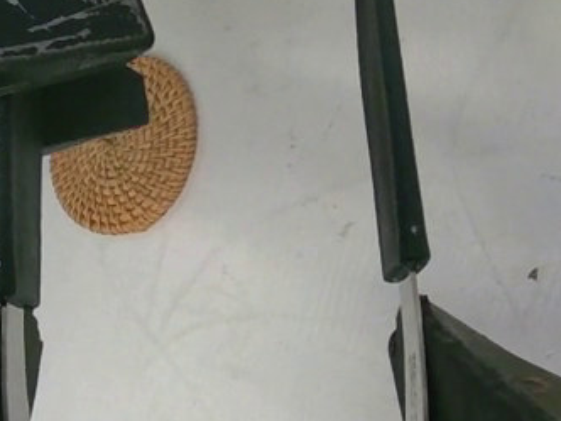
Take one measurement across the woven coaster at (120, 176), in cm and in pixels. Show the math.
True span ≈ 9.5 cm
Edge pixels: (76, 222), (188, 91)
Apparent span = sqrt((188 - 76)^2 + (222 - 91)^2) = 172 px
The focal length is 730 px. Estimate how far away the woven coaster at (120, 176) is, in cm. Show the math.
Depth = focal length * true span / apparent span = 730 * 9.5 / 172 = 40.3 cm
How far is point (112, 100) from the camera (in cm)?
15.5
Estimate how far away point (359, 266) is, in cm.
30.8
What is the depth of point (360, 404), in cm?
30.2
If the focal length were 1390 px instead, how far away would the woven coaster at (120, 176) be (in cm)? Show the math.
Depth = focal length * true span / apparent span = 1390 * 9.5 / 172 = 76.8 cm
